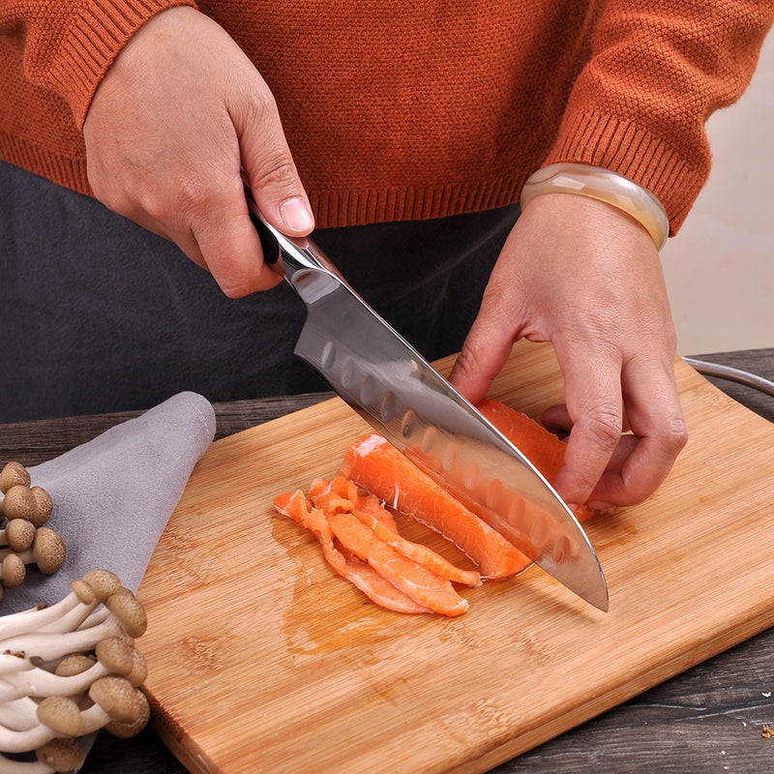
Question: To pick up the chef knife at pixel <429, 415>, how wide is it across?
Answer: That'd be about 0.039 m.

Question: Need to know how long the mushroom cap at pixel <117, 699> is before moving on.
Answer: Roughly 0.022 m at its longest.

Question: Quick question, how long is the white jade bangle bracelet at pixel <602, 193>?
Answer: Somewhere around 0.069 m.

